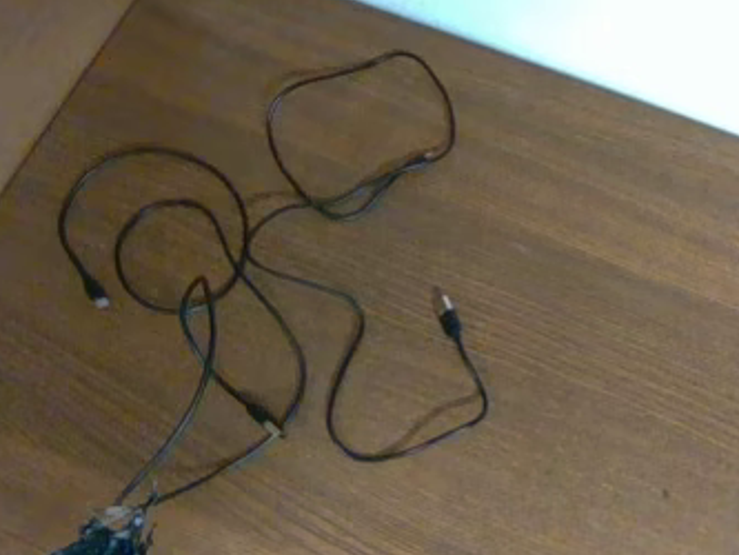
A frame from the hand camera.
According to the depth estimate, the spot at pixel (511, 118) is 58.8 centimeters from the camera.
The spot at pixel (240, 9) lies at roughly 65.5 centimeters from the camera.
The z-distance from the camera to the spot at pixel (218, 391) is 52.8 centimeters.
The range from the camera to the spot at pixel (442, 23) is 62.5 centimeters.
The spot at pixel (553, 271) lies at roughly 53.3 centimeters from the camera.
